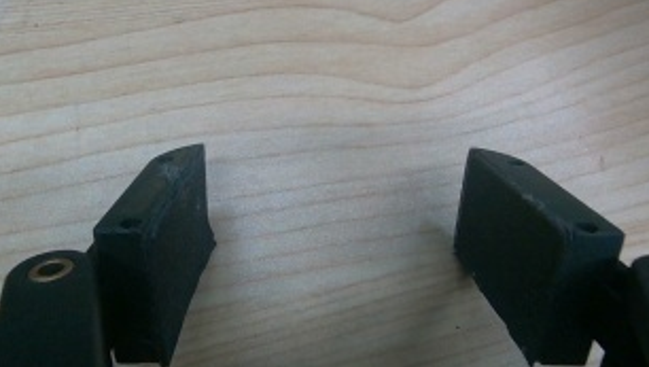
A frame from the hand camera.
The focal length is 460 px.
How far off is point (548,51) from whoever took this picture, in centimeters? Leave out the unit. 13.7
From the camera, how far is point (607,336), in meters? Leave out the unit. 0.067
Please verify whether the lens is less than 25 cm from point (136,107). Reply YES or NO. YES
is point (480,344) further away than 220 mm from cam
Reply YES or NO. NO
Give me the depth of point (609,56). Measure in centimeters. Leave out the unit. 13.7
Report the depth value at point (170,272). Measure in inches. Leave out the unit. 2.9
